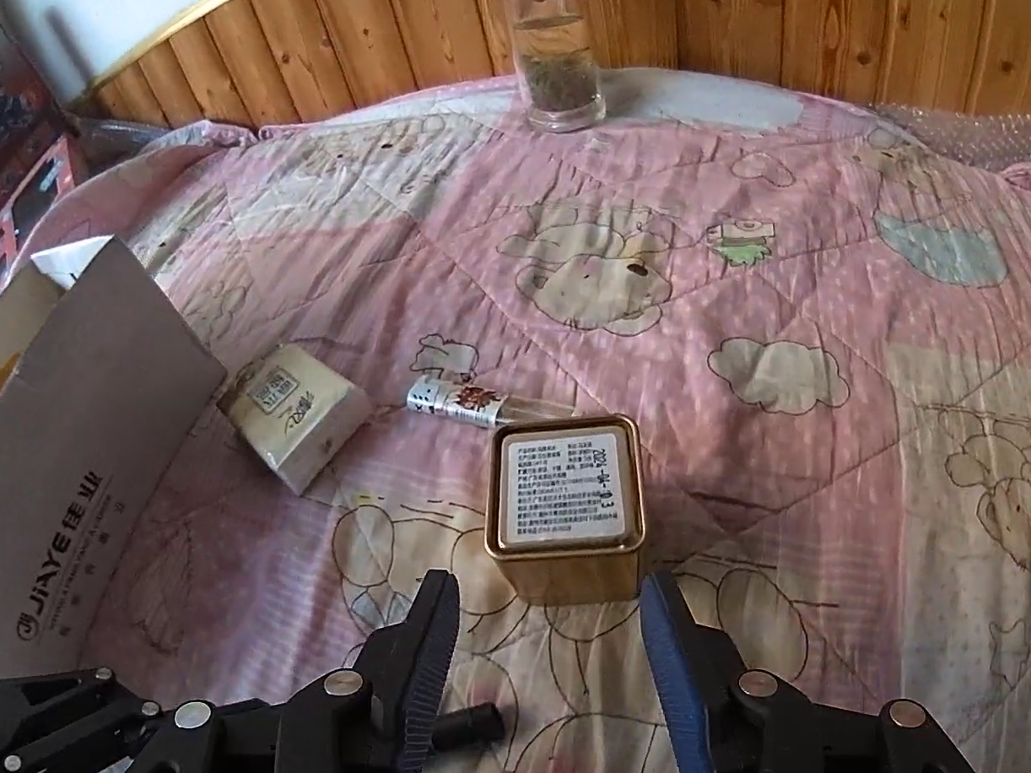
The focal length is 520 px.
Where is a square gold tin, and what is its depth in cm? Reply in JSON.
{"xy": [567, 501], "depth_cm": 15.3}
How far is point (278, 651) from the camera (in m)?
0.19
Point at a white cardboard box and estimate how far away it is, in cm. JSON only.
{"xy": [121, 360], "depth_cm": 20.8}
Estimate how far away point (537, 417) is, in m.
0.22
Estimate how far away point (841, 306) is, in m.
0.23
